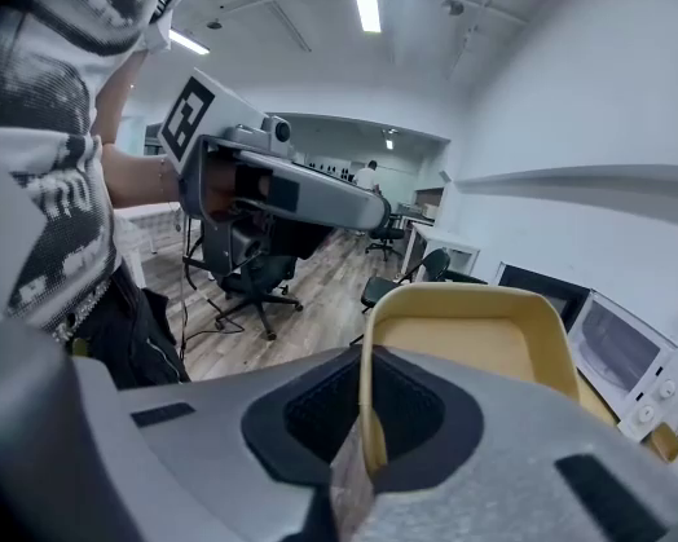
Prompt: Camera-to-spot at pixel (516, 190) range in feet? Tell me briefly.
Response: Around 3.8 ft.

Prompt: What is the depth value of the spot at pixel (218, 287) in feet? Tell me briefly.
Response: Maybe 5.8 ft.

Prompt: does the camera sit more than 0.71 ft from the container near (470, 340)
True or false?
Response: False

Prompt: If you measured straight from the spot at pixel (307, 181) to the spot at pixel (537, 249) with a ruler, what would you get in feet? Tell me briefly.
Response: Looks like 5.1 ft.

